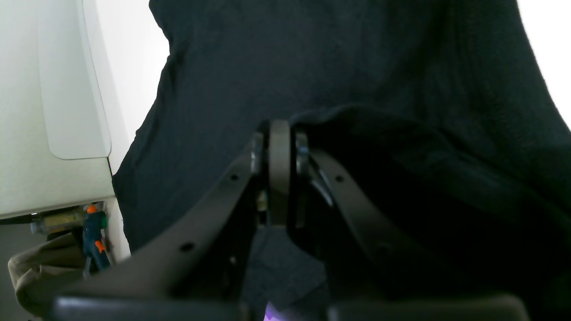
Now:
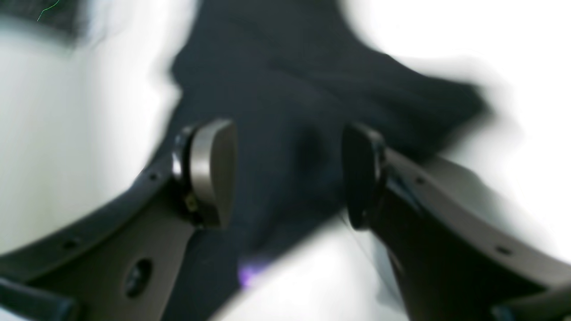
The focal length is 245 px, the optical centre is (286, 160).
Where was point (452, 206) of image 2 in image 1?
on the gripper
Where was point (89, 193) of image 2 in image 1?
[80, 139]
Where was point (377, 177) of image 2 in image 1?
on the gripper
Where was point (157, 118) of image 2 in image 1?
[151, 71]
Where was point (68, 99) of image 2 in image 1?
[41, 19]
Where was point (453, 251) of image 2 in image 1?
on the gripper
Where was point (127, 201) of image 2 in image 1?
on the gripper
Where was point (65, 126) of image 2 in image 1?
[42, 56]
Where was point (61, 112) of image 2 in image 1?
[35, 37]
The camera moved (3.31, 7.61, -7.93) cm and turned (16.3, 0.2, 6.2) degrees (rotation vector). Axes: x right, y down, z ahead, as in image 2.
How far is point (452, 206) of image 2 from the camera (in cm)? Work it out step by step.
Same point in image 1: it moves with the camera, so can't triangulate
Depth ≈ 6.4 cm
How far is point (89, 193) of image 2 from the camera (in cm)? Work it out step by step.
Same point in image 1: (80, 139)
Lens distortion: small
Without the rotation = (80, 139) rotated by (-16.3, -0.2, -6.2) degrees = (75, 233)
Disparity in y = 233 − 193 = 40 px
Pixels from centre = 233 − 160 = 73 px
Depth = (focal length × move down − pixels from centre × move ahead) / disparity = (245 × 7.61 − 73 × (-7.93)) / 40 = (1864.45 − (-578.89)) / 40 = 2443.34 / 40 = 61.1 cm
